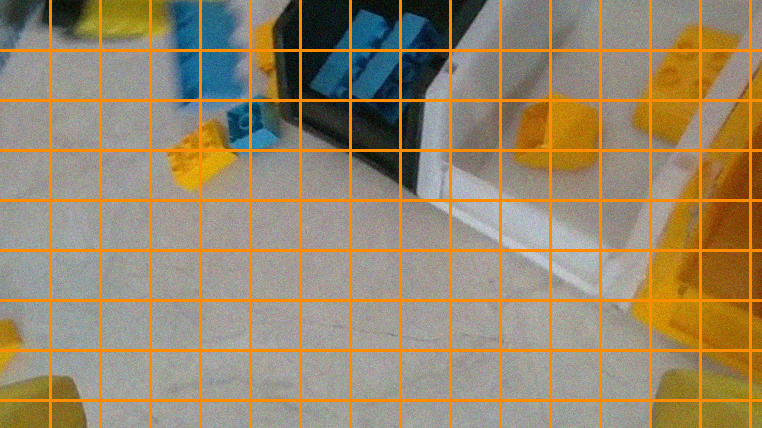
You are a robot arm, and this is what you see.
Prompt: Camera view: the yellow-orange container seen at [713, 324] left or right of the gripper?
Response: Right

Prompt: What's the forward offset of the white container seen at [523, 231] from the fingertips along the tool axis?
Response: 17.0 cm

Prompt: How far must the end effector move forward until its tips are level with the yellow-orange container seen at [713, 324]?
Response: 11.1 cm

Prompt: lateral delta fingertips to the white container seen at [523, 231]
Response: Right by 7.8 cm

